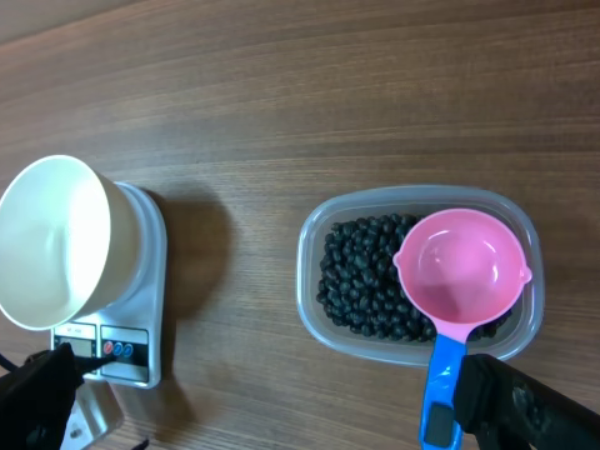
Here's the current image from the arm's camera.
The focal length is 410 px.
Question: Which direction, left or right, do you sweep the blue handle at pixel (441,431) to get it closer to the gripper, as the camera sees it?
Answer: Left.

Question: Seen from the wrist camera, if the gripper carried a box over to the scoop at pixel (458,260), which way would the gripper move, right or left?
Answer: Right.

